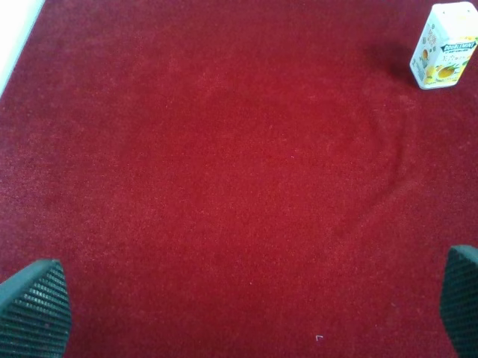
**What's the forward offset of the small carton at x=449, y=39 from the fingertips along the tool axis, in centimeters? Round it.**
The approach depth from the fingertips to the small carton at x=449, y=39 is about 35cm.

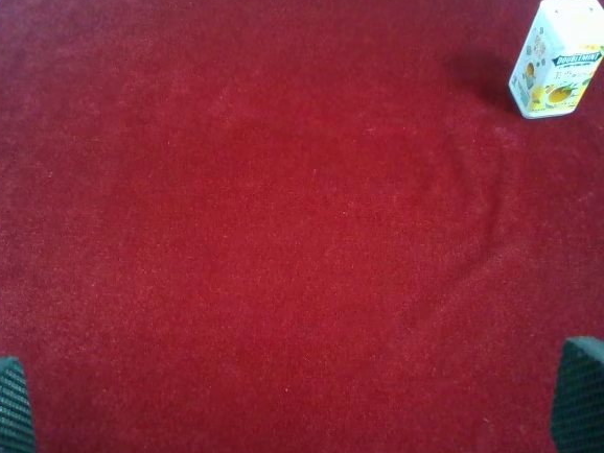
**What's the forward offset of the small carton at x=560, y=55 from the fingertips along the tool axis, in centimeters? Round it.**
The approach depth from the fingertips to the small carton at x=560, y=55 is about 35cm.

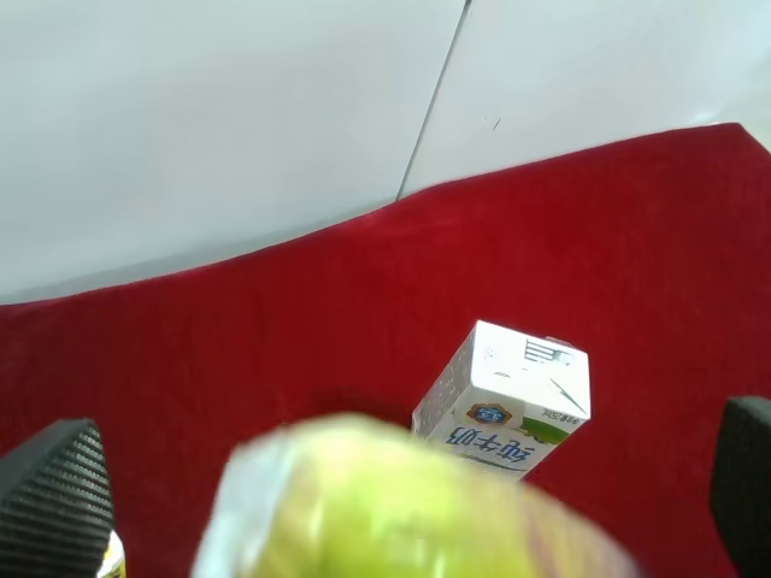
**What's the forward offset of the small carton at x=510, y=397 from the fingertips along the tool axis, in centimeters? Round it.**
The approach depth from the fingertips to the small carton at x=510, y=397 is about 21cm.

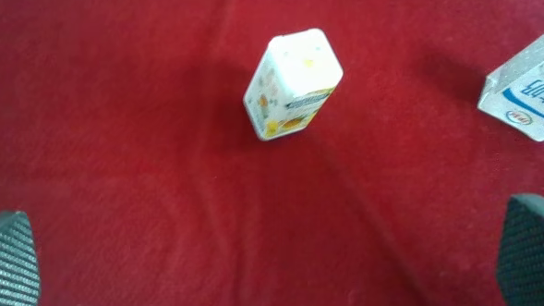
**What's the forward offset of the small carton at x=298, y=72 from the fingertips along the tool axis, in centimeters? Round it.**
The approach depth from the fingertips to the small carton at x=298, y=72 is about 25cm.

